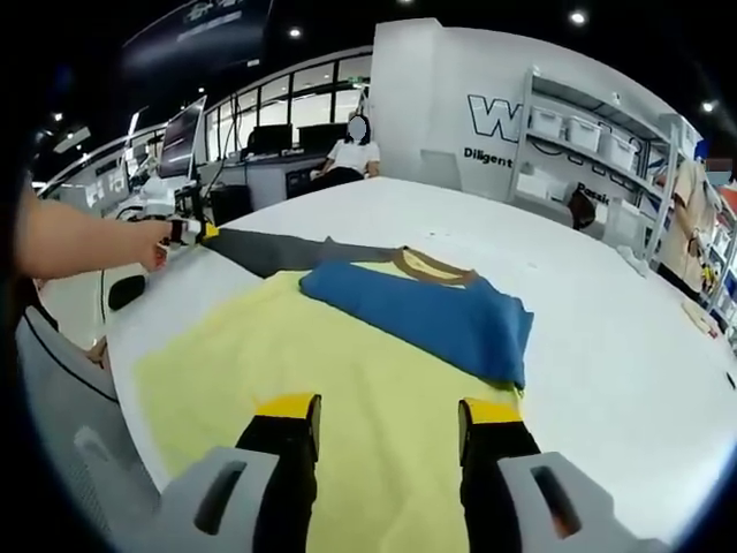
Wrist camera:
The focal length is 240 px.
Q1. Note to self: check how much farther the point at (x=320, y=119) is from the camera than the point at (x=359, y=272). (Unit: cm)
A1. About 272.2 cm.

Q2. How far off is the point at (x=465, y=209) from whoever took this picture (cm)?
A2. About 72.2 cm.

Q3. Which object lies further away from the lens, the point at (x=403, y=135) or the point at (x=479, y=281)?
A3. The point at (x=403, y=135).

